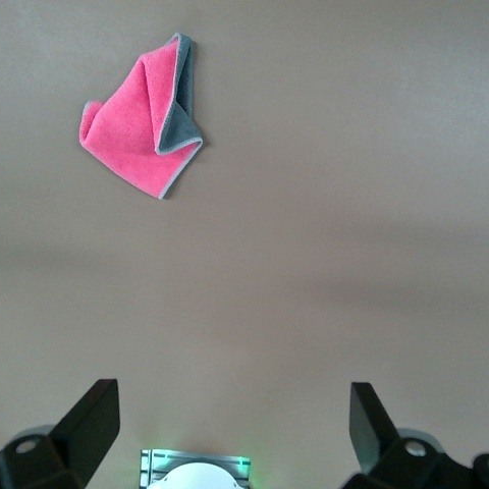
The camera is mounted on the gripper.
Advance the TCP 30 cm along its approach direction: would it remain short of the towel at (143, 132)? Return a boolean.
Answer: true
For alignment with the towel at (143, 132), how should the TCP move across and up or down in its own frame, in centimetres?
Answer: left by 14.4; up by 16.6
